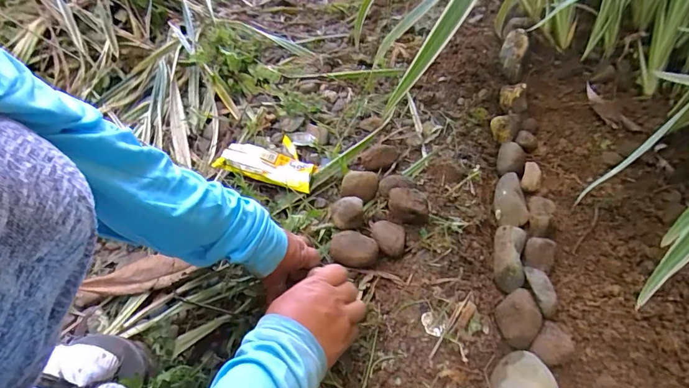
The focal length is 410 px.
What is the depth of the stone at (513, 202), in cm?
61.7
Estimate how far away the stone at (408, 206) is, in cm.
57.9
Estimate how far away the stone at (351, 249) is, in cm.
54.4
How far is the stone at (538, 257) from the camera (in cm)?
54.2
